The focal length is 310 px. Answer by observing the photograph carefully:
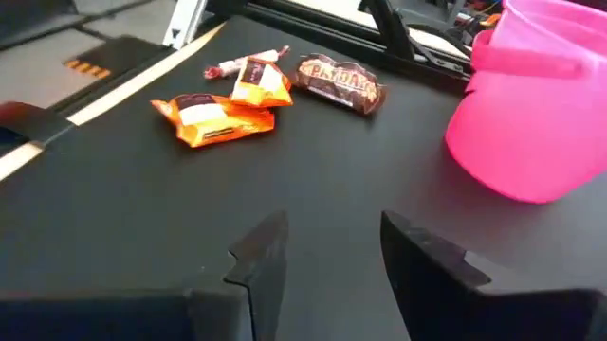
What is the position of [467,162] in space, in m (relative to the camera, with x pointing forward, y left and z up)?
(0.264, -0.139, 0.009)

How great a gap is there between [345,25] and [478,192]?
0.858 ft

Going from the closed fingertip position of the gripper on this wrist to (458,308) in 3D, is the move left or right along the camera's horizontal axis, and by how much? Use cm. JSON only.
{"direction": "right", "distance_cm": 1.9}

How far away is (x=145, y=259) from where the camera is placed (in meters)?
0.16

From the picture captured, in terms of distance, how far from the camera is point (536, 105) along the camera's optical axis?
203mm

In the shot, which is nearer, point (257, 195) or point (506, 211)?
point (257, 195)

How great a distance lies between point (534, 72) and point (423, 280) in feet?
0.64

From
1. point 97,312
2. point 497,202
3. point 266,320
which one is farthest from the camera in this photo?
point 497,202

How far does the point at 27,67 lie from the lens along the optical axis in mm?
246

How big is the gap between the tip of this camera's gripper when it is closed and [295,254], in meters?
0.08

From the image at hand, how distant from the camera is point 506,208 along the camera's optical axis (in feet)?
0.80

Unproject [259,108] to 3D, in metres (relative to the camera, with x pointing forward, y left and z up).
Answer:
(0.248, 0.037, 0.052)

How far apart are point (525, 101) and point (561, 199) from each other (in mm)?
120

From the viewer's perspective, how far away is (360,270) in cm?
18.1

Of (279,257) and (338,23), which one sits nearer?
(279,257)

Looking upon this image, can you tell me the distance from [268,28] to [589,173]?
1.150 ft

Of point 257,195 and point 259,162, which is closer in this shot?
point 257,195

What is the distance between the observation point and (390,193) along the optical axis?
231 millimetres

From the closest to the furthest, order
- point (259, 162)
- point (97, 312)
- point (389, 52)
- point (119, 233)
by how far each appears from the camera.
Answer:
point (97, 312), point (119, 233), point (259, 162), point (389, 52)

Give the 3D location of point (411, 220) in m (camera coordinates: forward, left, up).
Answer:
(0.215, -0.074, -0.033)

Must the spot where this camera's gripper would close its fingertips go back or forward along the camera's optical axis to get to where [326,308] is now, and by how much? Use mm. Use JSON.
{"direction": "forward", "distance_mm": 52}

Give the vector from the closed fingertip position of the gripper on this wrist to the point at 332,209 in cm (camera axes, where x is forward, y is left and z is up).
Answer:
(9.9, -0.8, -0.6)

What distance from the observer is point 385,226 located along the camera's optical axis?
9.9 cm

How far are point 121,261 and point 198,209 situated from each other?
4.8 centimetres

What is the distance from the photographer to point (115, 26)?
32.4cm

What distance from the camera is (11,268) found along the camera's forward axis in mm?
144

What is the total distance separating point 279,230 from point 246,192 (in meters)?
0.12
